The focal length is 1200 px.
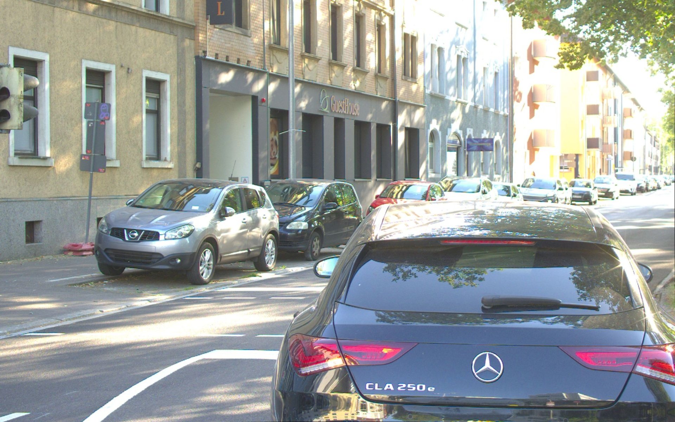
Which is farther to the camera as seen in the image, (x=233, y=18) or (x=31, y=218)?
(x=233, y=18)

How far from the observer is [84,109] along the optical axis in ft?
78.0

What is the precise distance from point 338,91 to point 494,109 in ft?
79.6

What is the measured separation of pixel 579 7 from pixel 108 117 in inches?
1080

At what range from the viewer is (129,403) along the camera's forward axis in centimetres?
852

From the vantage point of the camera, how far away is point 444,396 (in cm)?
429

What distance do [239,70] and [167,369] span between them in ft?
67.4

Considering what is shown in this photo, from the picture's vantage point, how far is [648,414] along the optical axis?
14.1 feet

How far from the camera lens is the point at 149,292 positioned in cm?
1743

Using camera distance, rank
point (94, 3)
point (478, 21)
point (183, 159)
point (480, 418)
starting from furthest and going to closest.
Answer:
point (478, 21), point (183, 159), point (94, 3), point (480, 418)

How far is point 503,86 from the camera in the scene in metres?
62.7

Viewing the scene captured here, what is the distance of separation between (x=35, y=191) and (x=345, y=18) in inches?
746

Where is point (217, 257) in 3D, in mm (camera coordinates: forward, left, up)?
(18791, 1841, -782)

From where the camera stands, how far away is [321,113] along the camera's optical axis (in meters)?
36.2

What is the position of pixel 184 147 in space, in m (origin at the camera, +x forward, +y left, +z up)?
(27.79, 3.49, 1.36)

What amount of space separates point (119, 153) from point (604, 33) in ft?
93.6

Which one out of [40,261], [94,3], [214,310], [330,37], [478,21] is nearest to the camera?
[214,310]

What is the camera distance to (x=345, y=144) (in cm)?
3932

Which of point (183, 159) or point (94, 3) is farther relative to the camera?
point (183, 159)

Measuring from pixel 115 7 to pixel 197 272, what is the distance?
27.8ft

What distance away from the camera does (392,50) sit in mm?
43883

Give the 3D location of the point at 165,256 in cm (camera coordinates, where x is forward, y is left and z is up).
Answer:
(1820, 256, -74)

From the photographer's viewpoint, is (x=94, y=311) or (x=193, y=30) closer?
(x=94, y=311)
